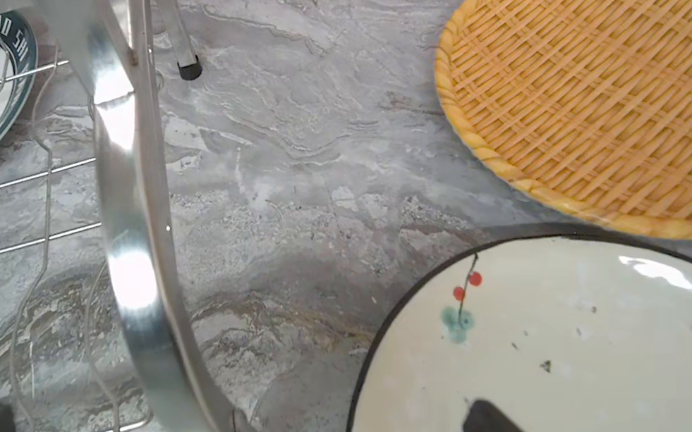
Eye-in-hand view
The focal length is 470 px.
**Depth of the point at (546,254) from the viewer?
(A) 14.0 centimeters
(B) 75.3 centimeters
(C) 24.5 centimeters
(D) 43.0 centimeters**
C

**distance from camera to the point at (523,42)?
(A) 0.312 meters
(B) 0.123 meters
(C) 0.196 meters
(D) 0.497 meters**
A

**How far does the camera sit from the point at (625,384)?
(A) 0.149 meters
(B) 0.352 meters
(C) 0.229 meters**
C

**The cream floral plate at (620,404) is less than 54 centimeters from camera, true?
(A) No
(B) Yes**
B

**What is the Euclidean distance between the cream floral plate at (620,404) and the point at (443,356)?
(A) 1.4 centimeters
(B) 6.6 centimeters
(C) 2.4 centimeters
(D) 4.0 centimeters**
B

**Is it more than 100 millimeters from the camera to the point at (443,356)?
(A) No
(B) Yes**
B

